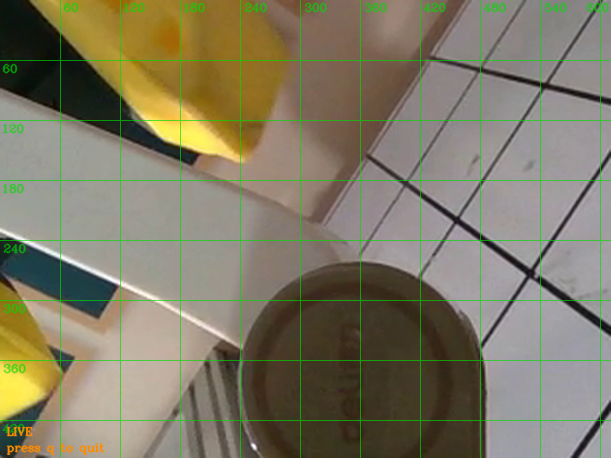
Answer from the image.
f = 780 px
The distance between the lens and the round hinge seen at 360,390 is 78 millimetres.
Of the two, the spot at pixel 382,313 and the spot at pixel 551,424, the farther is the spot at pixel 551,424.
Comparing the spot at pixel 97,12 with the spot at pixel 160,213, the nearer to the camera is the spot at pixel 160,213.
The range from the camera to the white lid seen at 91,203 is 105 millimetres.
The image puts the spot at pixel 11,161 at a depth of 111 millimetres.
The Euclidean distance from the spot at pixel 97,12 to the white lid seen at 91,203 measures 35 millimetres.
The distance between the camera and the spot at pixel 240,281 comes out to 95 millimetres.
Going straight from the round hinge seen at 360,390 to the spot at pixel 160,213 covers 38 millimetres.
